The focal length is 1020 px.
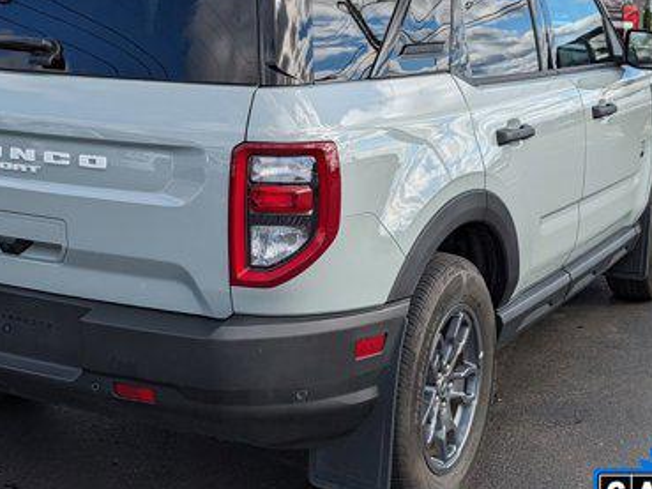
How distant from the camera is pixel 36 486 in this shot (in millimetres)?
3454

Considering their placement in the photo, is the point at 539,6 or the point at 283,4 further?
the point at 539,6

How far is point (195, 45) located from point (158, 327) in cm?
75

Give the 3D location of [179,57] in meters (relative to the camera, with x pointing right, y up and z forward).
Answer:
(-0.39, 0.50, 2.67)

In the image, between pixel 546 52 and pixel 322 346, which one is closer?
pixel 322 346

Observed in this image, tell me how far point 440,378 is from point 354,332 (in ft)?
2.14

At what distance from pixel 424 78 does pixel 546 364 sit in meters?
2.09

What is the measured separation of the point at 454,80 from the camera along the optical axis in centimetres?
328

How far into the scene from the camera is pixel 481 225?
3416 mm

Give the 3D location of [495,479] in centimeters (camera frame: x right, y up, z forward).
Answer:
(59, -81, 365)

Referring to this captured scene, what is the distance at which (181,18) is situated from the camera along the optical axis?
269 cm

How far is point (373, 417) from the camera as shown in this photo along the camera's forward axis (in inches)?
116

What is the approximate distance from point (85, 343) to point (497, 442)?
5.99 feet

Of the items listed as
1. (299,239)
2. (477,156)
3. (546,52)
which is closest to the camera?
(299,239)

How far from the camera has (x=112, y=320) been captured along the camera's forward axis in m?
2.71

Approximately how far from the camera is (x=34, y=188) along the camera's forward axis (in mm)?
2777

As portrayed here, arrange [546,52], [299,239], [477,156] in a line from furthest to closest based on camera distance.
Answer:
[546,52] → [477,156] → [299,239]

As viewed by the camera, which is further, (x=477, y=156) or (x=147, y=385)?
(x=477, y=156)

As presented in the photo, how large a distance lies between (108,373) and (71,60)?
874mm

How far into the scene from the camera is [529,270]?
384 cm

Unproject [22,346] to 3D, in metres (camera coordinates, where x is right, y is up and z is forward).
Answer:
(-0.87, -0.29, 2.86)

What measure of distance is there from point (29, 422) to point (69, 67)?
1.73 m

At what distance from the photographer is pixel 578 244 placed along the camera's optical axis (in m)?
4.36
